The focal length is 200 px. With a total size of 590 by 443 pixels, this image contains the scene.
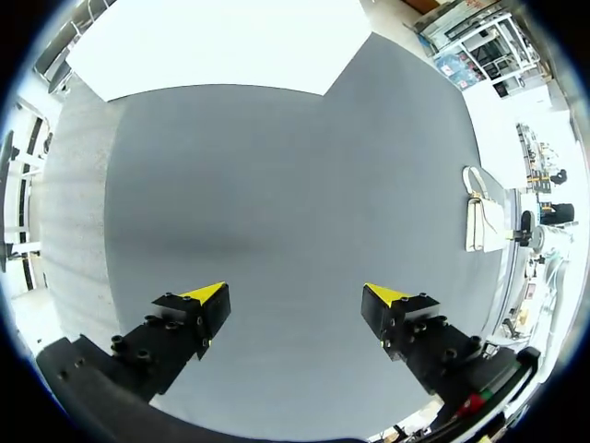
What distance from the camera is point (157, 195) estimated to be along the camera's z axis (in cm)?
20.5

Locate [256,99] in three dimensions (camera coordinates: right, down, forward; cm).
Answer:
(-5.4, -17.1, 23.5)

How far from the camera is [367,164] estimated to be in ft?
0.900

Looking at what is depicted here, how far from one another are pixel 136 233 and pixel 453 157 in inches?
25.15

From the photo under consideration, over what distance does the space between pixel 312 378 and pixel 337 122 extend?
1.385ft

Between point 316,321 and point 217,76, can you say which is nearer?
point 217,76

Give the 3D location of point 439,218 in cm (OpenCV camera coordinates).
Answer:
(29.4, -0.4, 31.8)

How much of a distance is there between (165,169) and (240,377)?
32.7cm

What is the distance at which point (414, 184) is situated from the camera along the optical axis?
0.981 feet

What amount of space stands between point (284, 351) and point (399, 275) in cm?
22.3

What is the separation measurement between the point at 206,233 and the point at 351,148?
0.234 metres

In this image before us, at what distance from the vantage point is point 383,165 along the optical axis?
282 millimetres

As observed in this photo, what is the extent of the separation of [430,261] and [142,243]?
1.581 feet

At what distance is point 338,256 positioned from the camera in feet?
0.857

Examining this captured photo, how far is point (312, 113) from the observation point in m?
0.254

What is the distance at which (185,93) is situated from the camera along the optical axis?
207 millimetres

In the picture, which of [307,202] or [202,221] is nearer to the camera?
[202,221]

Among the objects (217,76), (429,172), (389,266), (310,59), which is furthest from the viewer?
(429,172)

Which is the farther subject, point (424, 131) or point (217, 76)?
point (424, 131)

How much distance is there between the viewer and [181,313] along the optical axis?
0.066m

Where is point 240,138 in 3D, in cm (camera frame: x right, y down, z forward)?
(-7.0, -10.5, 23.1)

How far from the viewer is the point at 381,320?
0.082 meters

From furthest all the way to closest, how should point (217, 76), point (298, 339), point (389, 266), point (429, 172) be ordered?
point (429, 172) > point (389, 266) > point (298, 339) > point (217, 76)
